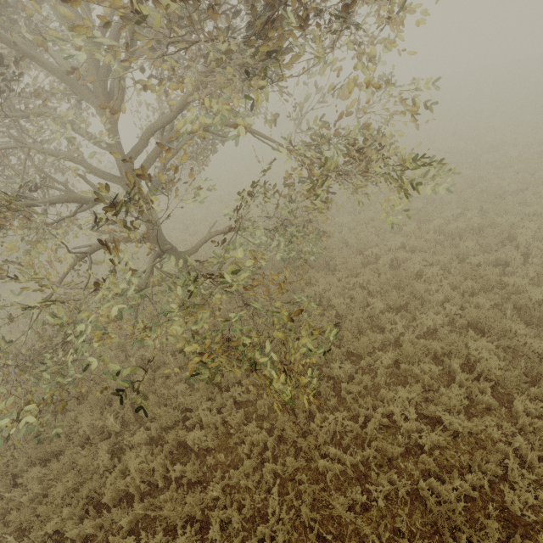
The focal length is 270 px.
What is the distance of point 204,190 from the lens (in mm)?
20234

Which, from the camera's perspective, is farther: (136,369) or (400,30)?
(136,369)

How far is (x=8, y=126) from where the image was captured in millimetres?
6961

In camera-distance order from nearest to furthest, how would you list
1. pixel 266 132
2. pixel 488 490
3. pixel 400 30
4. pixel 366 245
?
pixel 400 30 → pixel 488 490 → pixel 366 245 → pixel 266 132

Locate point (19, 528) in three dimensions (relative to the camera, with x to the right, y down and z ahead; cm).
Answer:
(-537, 548, 580)

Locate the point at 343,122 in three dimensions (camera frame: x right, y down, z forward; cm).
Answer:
(713, -1481, 2700)

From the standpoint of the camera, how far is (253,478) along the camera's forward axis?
553 centimetres

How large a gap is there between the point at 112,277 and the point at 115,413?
5412 mm

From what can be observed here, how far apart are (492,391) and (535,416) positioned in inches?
28.5

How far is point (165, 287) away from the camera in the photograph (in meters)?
4.45

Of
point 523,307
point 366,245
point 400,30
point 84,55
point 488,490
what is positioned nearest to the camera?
point 84,55

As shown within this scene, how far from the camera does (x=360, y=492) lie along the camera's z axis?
15.8ft

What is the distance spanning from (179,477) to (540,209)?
13.7 meters

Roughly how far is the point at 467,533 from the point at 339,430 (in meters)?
2.38

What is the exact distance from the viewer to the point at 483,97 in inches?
914

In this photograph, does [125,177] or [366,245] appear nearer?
[125,177]

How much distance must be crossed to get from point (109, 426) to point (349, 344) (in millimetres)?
6488

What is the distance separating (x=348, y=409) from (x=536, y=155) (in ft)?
50.9

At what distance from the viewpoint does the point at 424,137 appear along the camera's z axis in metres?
19.4

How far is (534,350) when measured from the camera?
620 cm

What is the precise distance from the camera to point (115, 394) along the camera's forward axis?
301cm

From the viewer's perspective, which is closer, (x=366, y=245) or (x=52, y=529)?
(x=52, y=529)
